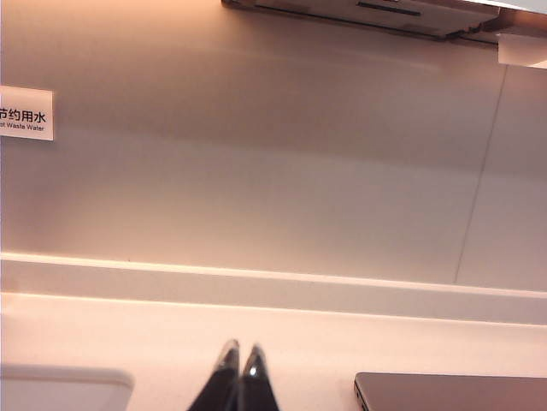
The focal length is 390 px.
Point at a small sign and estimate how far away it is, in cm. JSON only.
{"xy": [26, 112], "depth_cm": 48.6}
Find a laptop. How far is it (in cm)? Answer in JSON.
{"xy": [452, 391], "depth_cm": 40.5}
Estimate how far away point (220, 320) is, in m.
0.527
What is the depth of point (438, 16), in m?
0.419
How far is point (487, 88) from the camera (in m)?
0.541
